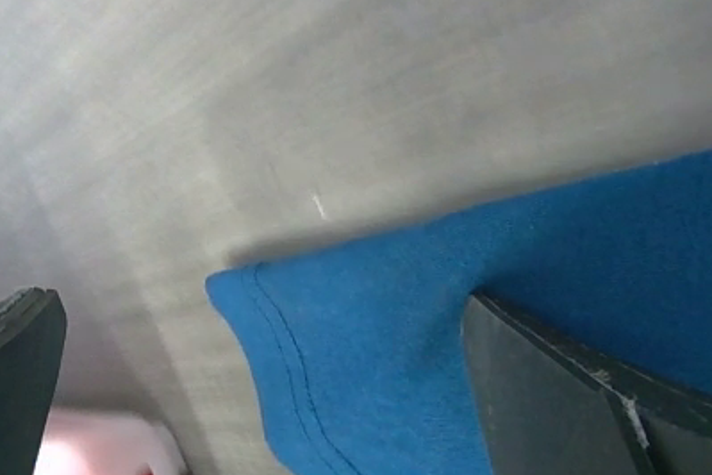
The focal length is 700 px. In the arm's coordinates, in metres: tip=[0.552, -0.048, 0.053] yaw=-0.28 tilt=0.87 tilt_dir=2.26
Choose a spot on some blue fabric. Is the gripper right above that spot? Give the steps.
Blue fabric: at (700, 266)
Where the gripper would land: (354, 253)
Error right in the image ≈ 0.072 m
Error up in the image ≈ 0.025 m
Image right, in the arm's axes = (cos(yaw), sin(yaw)) = (cos(-0.28), sin(-0.28)) = (0.961, -0.276)
Image up, in the arm's axes = (-sin(yaw), cos(yaw)) = (0.276, 0.961)
Move = error right · image right + error up · image up = 0.072 · (0.961, -0.276) + 0.025 · (0.276, 0.961) = (0.076, 0.004) m
New position = tip + move = (0.552, -0.048) + (0.076, 0.004) = (0.628, -0.044) m
Distance to move = √(0.076² + 0.004²) = 0.076 m
Lined up (within 0.02 m)? 0.076 ≥ 0.02, so no
